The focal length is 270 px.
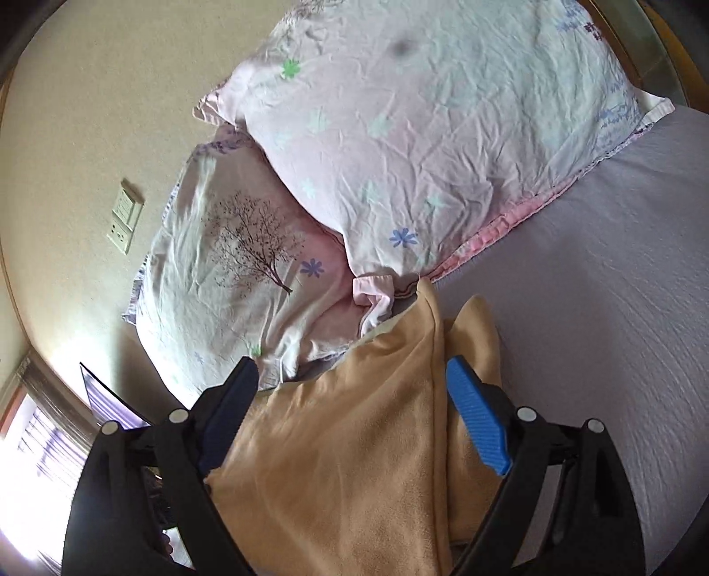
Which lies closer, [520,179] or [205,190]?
[520,179]

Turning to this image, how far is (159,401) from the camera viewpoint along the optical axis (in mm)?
812

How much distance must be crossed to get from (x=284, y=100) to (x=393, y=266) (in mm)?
211

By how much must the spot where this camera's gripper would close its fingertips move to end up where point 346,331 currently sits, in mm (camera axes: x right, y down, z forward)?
(-11, 14, 203)

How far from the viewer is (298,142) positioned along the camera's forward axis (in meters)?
0.24

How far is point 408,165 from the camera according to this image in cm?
21.1

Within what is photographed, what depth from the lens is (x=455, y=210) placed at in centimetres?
23.2

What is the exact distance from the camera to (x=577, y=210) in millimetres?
185

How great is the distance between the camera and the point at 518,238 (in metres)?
0.24

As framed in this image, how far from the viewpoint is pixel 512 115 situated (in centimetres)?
16.2

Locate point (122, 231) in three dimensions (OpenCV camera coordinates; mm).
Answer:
(-549, -139, 463)

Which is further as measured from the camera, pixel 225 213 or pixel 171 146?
pixel 171 146

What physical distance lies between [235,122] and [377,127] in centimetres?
25.3

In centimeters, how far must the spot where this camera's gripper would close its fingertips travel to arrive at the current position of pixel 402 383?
6.2

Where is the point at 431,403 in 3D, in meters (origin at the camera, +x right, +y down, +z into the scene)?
(0.048, 0.069, 0.152)

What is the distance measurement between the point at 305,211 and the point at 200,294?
18.6 centimetres

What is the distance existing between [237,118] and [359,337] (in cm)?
34.6

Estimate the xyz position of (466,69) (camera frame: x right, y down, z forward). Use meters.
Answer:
(0.088, -0.173, 0.147)

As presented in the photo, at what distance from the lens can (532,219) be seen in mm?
233

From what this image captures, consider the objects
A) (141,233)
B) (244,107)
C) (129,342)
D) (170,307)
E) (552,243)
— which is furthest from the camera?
(129,342)

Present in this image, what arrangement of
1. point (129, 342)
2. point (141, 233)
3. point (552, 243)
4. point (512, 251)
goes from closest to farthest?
point (552, 243)
point (512, 251)
point (141, 233)
point (129, 342)

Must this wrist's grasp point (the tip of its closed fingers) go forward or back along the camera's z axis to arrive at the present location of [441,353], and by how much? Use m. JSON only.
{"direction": "forward", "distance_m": 0.050}

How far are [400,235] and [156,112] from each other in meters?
0.50

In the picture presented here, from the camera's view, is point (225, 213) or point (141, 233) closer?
point (225, 213)

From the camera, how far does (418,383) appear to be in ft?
0.55

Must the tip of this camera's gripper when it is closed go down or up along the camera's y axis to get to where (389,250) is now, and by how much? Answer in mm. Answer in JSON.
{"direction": "up", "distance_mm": 76}

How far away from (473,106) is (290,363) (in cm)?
35.6
